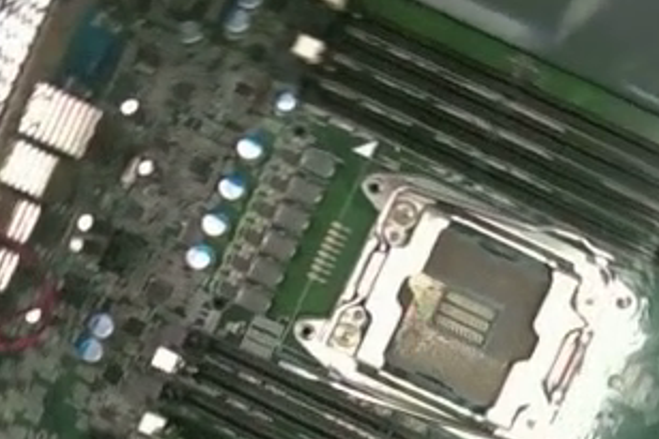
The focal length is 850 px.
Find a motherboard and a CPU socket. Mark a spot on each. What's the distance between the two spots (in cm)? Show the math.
Motherboard: at (399, 313), depth ≈ 28.9 cm
CPU socket: at (469, 313), depth ≈ 29.2 cm
Offset across the image ≈ 2.5 cm
Depth offset = 29.2 - 28.9 = 0.3 cm
Total distance = √(offset across the image² + depth offset²) = √(2.5² + 0.3²) = 2.5 cm
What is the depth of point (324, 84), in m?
0.294
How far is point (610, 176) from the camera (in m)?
0.288
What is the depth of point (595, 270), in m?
0.289
